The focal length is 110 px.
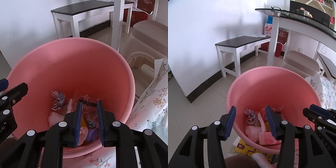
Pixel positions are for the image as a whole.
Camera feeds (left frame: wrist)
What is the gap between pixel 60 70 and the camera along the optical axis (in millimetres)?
262

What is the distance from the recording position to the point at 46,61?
0.763 ft

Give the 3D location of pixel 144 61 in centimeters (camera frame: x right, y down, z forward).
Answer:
(47.9, -17.4, 72.3)

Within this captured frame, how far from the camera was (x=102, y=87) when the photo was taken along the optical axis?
0.810ft

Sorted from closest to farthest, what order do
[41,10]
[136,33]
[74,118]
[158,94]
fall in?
[74,118] → [158,94] → [136,33] → [41,10]

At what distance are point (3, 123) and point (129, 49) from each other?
49.1 centimetres

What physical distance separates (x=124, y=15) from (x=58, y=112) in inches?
60.86

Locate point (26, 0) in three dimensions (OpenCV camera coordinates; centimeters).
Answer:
(-43.7, -59.7, 49.7)

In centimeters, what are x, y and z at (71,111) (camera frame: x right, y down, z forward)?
(-3.6, 7.7, 29.1)

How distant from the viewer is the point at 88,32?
3.842 feet

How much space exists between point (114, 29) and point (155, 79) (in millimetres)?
384

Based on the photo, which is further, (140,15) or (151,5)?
(140,15)

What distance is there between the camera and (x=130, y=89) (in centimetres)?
13.0

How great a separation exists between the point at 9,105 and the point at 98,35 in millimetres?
1333

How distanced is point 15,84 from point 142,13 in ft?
5.16

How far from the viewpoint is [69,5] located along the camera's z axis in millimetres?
724

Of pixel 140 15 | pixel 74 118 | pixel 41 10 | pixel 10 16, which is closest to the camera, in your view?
pixel 74 118

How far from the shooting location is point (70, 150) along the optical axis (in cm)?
9.7

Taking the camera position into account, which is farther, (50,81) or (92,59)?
(50,81)

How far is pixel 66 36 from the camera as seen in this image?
3.228ft

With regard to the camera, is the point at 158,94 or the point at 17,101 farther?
the point at 158,94

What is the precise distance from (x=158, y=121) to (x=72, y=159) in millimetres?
145

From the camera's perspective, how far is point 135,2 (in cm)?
99.3
